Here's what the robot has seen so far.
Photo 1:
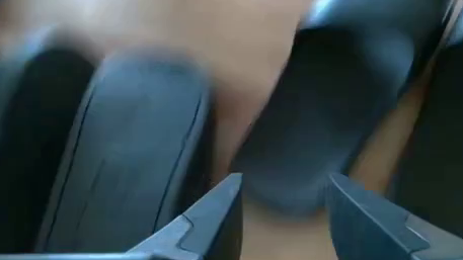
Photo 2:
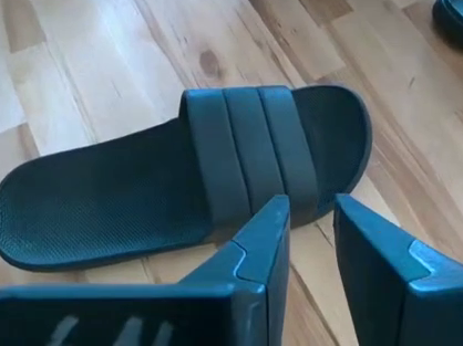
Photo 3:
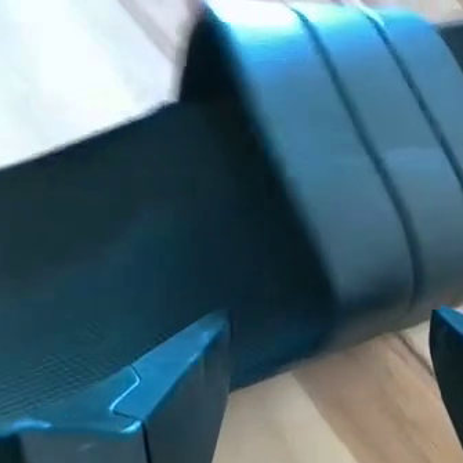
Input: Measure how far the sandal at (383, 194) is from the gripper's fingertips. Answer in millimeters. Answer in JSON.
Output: {"value_mm": 34}
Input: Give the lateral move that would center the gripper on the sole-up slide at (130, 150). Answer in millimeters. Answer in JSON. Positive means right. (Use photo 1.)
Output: {"right_mm": -99}
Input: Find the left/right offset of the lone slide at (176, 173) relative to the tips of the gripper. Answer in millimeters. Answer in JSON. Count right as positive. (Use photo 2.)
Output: {"right_mm": -84}
